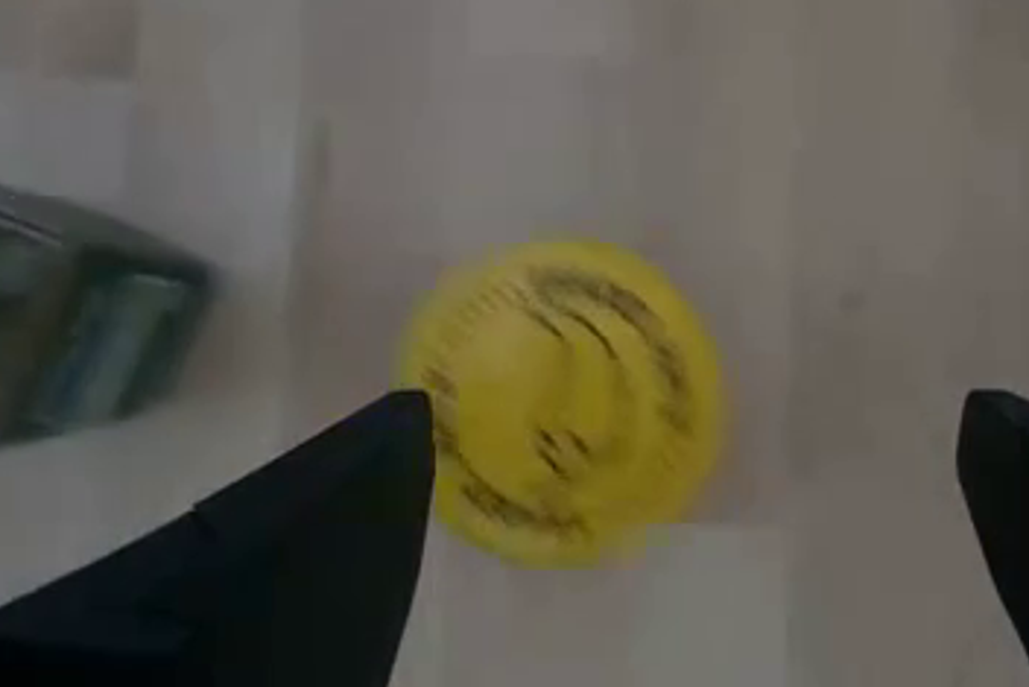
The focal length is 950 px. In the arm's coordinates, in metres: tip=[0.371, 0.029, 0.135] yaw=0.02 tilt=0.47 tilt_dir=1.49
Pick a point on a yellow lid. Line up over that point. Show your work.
Yellow lid: at (556, 396)
Going straight down, the gripper lands at: (671, 403)
Offset right in the picture ~ -0.016 m
Offset up in the picture ~ 0.001 m
Picture right, in the arm's axes = (cos(yaw), sin(yaw)) = (cos(0.02), sin(0.02)) = (1.000, 0.020)
Picture up, in the arm's axes = (-sin(yaw), cos(yaw)) = (-0.020, 1.000)
Move = offset right * picture right + offset up * picture up = -0.016 * (1.000, 0.020) + 0.001 * (-0.020, 1.000) = (-0.016, 0.001) m
New position = tip + move = (0.371, 0.029) + (-0.016, 0.001) = (0.355, 0.030) m
Length of the move = sqrt((-0.016)**2 + 0.001**2) = 0.016 m
Lined up before moving (within 0.02 m)? 0.016 < 0.02, so yes
